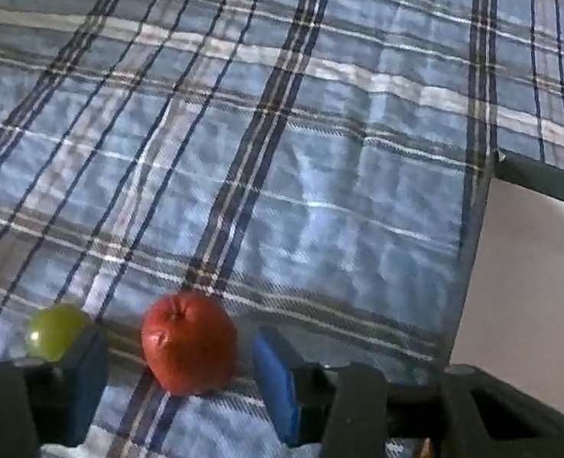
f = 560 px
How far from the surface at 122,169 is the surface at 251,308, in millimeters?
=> They're about 93 millimeters apart.
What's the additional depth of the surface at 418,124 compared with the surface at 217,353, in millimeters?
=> It's 94 millimeters deeper.
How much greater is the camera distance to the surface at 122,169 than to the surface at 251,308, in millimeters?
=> The surface at 122,169 sits 39 millimeters further back.
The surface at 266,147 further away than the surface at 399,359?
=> Yep.
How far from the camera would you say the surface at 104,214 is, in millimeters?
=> Looks like 238 millimeters.
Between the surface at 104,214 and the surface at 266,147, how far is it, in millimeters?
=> About 80 millimeters apart.
